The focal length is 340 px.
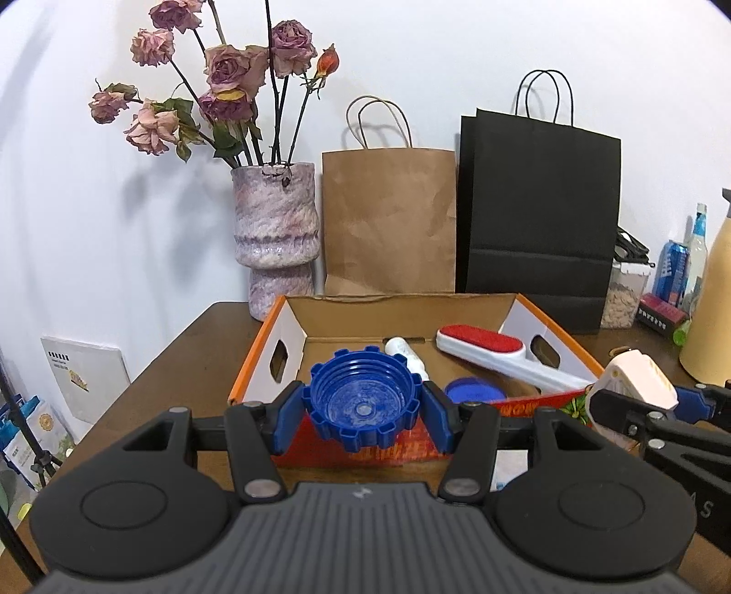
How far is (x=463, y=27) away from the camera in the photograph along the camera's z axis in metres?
0.415

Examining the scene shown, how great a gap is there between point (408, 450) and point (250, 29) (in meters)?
0.674

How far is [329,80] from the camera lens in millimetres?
474

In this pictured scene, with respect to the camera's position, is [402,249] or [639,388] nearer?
[639,388]

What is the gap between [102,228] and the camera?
1.940ft

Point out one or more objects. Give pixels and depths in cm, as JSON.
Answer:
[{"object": "blue cap", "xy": [362, 402], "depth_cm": 14.8}, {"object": "box", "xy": [292, 338], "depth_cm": 41.2}]

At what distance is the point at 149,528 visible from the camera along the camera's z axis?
1.58 inches

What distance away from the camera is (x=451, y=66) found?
44.9 centimetres

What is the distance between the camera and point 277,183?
0.429 meters

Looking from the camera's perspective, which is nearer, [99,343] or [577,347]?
[577,347]

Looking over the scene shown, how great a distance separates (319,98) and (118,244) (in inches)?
20.76

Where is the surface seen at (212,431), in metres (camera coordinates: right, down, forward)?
(-0.047, 0.039, 0.094)

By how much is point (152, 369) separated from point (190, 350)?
0.065 metres

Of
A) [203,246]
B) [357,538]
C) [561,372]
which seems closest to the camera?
[357,538]

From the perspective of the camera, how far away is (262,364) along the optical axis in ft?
1.001

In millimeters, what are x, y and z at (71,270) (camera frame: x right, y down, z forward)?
(-757, -89, 636)

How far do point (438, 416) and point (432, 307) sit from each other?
346 millimetres

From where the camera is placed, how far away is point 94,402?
78.4 cm
